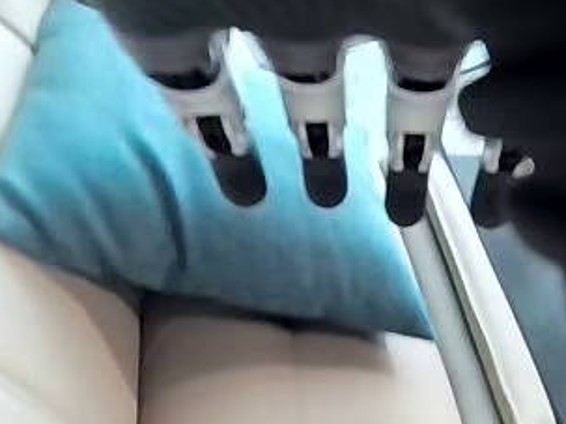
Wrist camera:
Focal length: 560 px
In camera coordinates, the spot at (191,256) has a depth of 19 in.
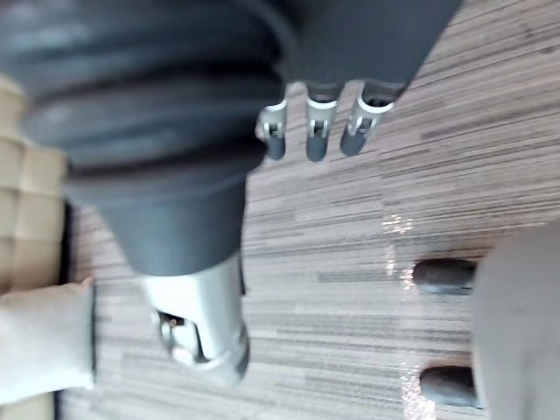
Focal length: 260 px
In camera coordinates, the spot at (56,338) has a depth of 36 in.
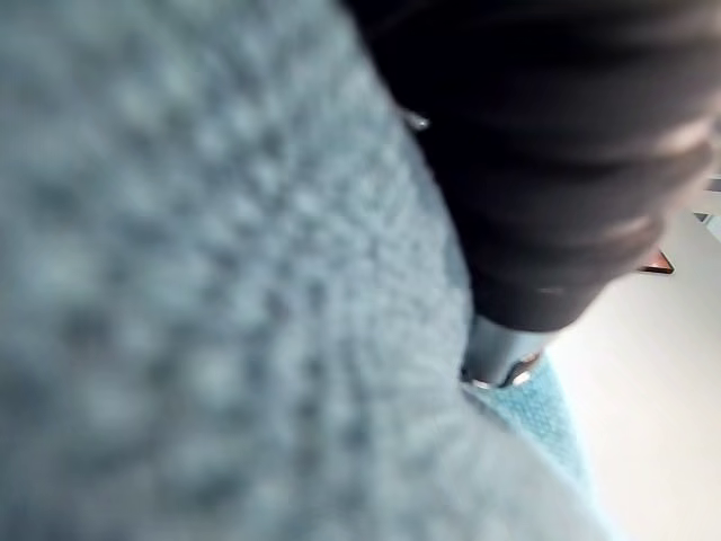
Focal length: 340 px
In camera coordinates, the spot at (473,438) has a depth of 4 in.
